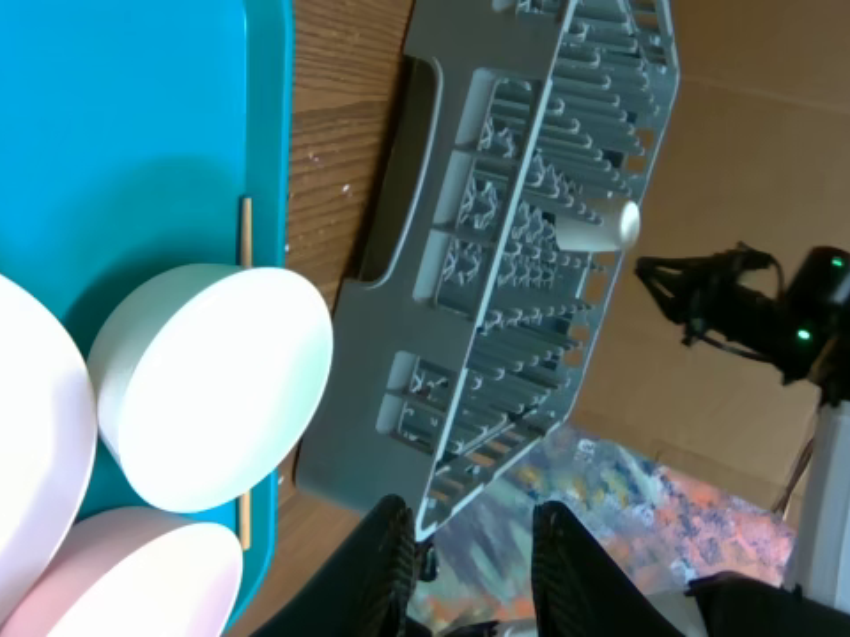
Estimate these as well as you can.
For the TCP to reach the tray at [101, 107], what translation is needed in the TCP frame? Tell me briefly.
Shift 14 cm left, 5 cm up and 16 cm forward.

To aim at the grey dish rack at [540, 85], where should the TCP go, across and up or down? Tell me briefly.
Move the gripper 4 cm right and 5 cm up.

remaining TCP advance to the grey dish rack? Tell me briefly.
28 cm in the pointing direction.

